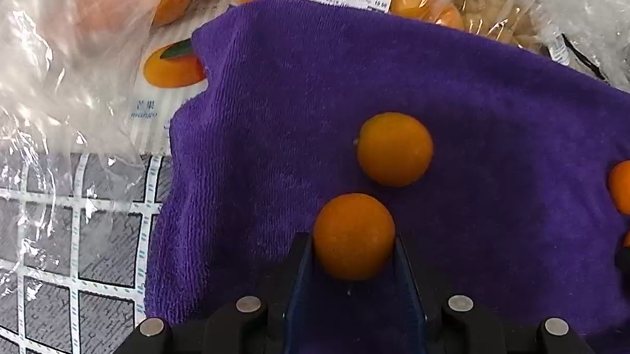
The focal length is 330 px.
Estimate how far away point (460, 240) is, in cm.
15.2
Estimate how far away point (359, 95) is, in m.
0.170
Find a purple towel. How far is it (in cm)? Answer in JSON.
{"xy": [490, 121], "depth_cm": 19.2}
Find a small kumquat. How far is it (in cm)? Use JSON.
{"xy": [354, 236], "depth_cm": 11.2}
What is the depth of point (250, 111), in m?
0.131
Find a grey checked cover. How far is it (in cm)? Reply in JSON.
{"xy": [107, 247], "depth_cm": 11.3}
